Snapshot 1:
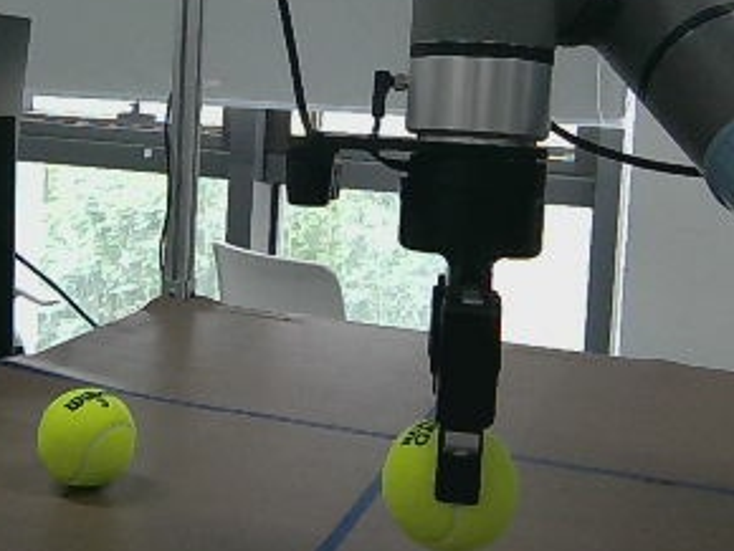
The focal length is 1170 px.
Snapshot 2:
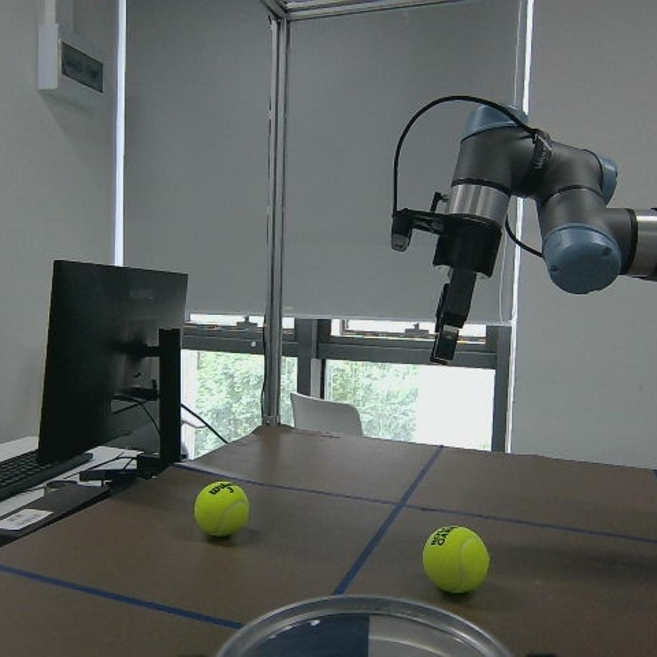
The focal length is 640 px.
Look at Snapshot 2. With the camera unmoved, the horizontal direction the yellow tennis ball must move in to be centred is left.
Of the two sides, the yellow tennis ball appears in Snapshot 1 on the left.
